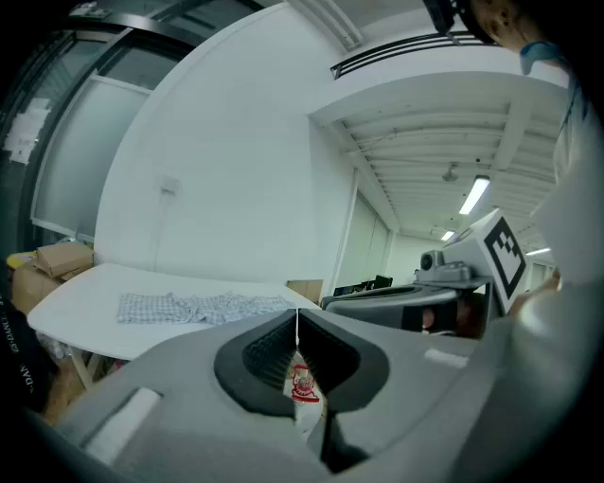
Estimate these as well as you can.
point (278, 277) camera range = 128 centimeters
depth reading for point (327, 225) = 169 centimeters
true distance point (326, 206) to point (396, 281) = 410 centimeters
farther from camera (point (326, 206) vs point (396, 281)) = point (396, 281)
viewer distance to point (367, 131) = 145 centimeters
